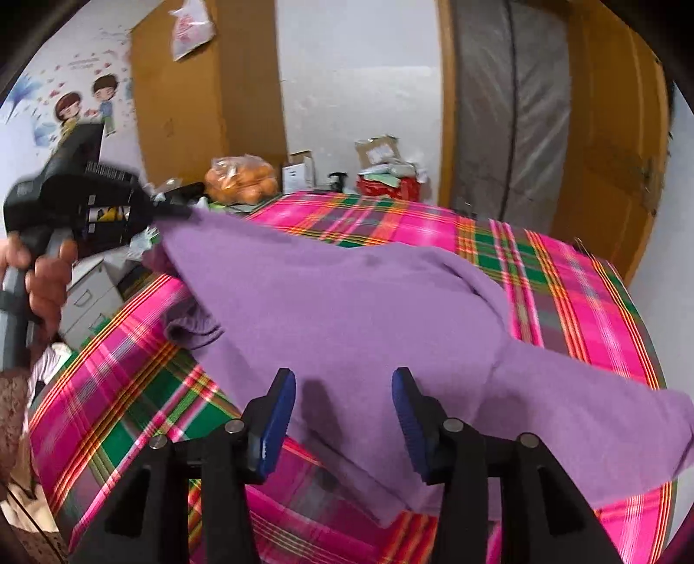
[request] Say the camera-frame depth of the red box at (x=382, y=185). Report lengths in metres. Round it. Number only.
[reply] 1.19
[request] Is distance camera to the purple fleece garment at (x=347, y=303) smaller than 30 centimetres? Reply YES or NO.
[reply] YES.
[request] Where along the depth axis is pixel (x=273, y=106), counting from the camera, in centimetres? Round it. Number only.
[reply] 121
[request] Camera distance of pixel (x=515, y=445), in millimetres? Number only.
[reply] 62
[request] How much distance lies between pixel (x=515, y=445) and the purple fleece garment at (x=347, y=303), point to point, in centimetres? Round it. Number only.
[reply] 15
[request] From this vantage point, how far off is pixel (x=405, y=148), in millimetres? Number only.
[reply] 1272
